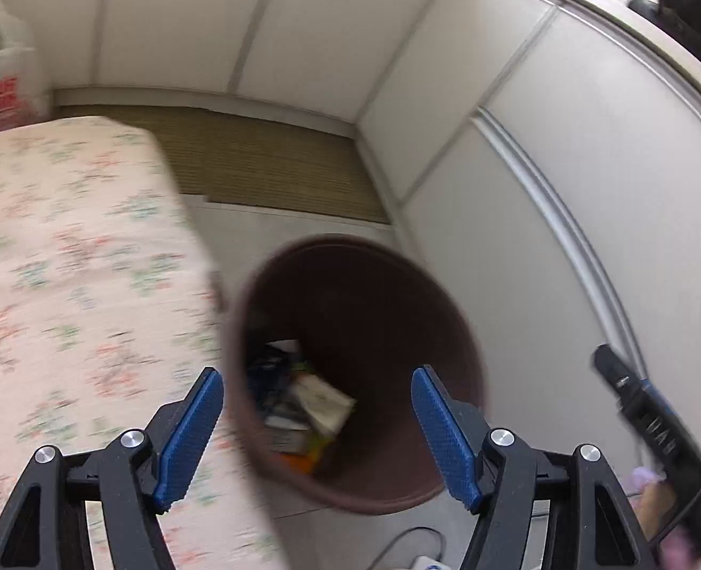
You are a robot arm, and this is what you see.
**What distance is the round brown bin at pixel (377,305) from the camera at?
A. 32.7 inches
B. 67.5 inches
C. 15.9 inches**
C

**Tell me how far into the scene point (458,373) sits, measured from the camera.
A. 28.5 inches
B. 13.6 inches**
B

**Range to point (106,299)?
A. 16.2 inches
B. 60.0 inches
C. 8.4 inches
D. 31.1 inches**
C

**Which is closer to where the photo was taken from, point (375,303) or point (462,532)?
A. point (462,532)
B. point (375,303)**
B

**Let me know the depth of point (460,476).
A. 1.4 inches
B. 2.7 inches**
B

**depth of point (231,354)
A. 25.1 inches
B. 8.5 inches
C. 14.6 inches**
B

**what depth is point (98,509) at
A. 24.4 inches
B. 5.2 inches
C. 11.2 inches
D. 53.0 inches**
B

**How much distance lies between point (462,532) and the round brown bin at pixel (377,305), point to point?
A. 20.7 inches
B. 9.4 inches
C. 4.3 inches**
A

